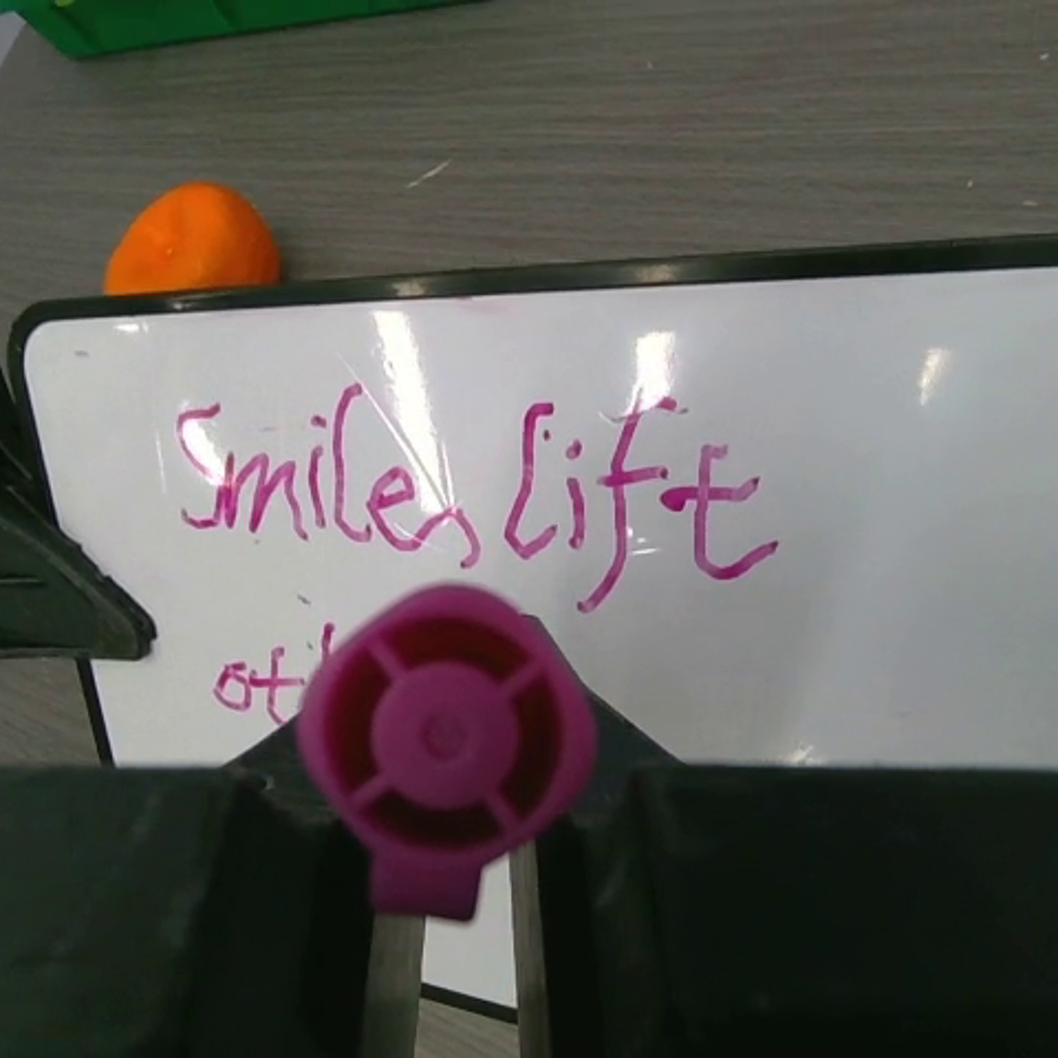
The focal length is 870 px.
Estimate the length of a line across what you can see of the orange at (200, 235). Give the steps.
Real size ≈ 7.2 cm
Edges: (120, 242), (267, 230)
Size in pixels = √((267 − 120)² + (242 − 230)²) = 147 px
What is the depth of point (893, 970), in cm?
3.0
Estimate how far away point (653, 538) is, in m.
0.189
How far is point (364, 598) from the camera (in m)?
0.224
